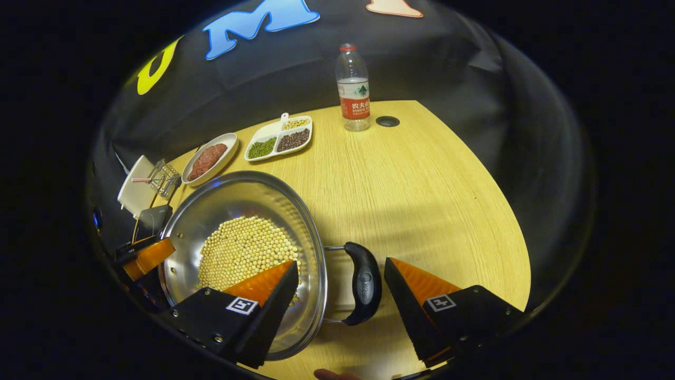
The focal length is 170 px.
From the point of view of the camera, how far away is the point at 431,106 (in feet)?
1.383

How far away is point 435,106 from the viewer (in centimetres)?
42.1

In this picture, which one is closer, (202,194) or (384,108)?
(202,194)

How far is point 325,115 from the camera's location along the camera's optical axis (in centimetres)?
40.4

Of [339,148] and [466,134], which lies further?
[466,134]

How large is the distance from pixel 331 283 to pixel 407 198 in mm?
161

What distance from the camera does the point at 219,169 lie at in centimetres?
34.0

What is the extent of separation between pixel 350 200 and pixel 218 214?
21.1cm

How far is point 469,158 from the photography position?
0.250 metres

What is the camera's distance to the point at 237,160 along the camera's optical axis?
0.361 meters

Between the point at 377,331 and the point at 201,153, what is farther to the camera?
the point at 201,153

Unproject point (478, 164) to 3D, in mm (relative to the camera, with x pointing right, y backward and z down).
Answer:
(274, -238, -89)

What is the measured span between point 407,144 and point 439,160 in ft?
0.231

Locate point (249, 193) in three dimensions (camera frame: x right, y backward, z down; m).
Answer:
(-0.116, -0.217, -0.019)

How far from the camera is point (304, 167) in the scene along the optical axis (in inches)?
11.68

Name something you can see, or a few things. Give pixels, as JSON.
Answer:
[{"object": "cooktop", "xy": [153, 219]}]

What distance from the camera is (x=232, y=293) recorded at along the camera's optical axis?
8.2 cm

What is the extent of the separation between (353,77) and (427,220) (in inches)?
12.18
